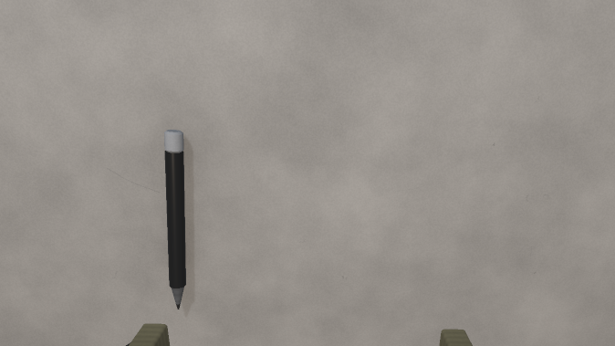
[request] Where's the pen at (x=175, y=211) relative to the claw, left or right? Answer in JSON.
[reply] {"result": "left"}
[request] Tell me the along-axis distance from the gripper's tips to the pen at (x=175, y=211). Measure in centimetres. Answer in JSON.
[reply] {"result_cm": 8.0}
